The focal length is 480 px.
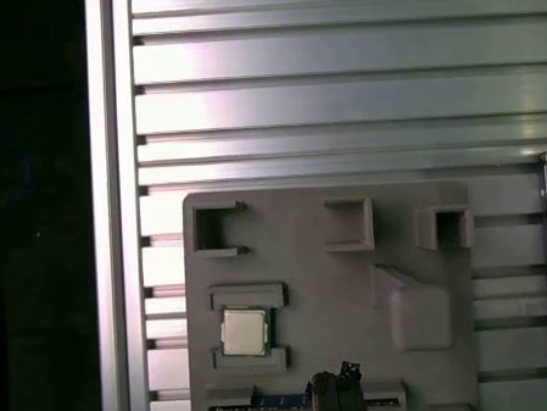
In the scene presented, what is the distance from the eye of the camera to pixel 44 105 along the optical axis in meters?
1.30

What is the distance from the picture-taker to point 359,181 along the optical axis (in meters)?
0.38

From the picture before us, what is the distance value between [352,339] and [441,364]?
0.07 meters

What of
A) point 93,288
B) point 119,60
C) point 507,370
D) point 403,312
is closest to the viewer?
point 403,312

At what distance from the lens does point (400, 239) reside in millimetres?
365

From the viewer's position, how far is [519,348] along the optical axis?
36.1 cm

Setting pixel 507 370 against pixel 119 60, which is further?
pixel 119 60

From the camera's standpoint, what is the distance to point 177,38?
392 millimetres

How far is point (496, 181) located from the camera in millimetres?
367

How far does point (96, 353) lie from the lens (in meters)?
1.27

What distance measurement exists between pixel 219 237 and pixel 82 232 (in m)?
1.01

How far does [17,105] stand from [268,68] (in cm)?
115.3

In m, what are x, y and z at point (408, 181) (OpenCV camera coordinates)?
(0.106, -0.019, 0.373)

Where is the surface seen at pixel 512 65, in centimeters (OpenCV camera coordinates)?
(18.9, -11.1, 36.9)

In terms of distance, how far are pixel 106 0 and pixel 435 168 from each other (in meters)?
0.30

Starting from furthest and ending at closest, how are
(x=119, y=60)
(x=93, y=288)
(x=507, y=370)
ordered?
(x=93, y=288)
(x=119, y=60)
(x=507, y=370)

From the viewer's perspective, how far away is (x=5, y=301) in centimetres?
129.5

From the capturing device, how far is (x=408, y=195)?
0.37 metres

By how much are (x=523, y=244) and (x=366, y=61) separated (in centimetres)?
18.9

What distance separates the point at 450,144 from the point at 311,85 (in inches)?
4.68

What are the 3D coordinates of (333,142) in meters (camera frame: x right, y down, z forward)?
(0.047, -0.050, 0.379)

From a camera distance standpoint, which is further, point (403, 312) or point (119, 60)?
point (119, 60)

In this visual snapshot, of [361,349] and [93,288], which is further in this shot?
[93,288]
